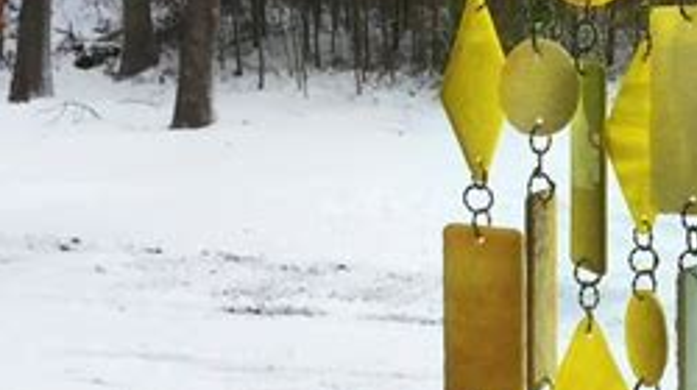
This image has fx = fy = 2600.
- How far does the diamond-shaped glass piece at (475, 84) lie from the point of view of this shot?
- About 824 mm
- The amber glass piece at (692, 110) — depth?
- About 787 mm
